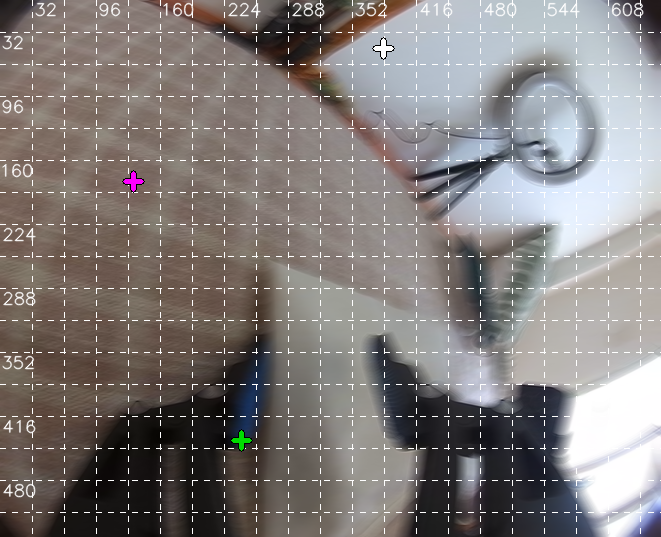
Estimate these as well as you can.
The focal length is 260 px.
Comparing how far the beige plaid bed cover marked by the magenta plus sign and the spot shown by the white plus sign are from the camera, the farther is the spot shown by the white plus sign.
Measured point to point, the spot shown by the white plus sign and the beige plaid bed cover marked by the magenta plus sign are 14.3 inches apart.
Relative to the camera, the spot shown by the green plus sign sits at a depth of 2.4 inches.
